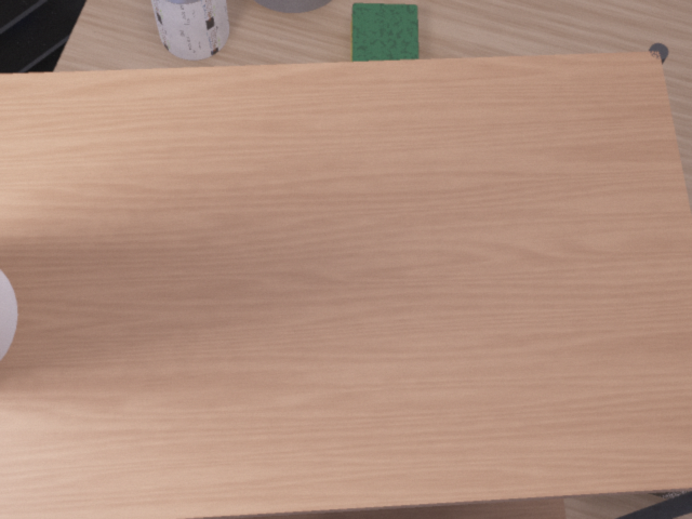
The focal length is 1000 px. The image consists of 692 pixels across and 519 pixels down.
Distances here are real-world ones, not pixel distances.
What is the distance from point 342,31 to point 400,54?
0.084 meters

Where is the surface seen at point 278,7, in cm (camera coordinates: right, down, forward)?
(-7.2, -27.1, 107.3)

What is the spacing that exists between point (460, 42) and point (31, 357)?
785 millimetres

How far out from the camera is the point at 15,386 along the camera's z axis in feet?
1.252

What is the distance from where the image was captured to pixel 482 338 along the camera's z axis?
1.296 feet

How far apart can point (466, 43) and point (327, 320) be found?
2.444 feet

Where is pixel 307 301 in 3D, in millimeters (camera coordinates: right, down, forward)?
(-15, 17, 398)

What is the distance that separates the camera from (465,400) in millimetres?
386

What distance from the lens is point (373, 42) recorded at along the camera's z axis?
103.7cm

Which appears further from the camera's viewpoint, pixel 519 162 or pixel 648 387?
pixel 519 162

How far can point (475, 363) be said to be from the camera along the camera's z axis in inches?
15.42

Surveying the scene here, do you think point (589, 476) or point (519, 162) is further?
point (519, 162)

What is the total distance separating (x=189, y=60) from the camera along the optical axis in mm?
1055

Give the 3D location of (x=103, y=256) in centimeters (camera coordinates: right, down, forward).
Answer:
(-9.7, -0.1, 40.1)

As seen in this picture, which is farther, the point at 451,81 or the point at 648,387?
the point at 451,81

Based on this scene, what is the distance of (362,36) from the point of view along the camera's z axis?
1.039 m

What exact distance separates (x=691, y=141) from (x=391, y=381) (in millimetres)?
766

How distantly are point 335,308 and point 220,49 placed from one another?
0.717 metres

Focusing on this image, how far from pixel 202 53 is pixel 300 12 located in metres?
0.118

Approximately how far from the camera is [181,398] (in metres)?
0.383

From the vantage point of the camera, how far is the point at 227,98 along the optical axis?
42.8 cm
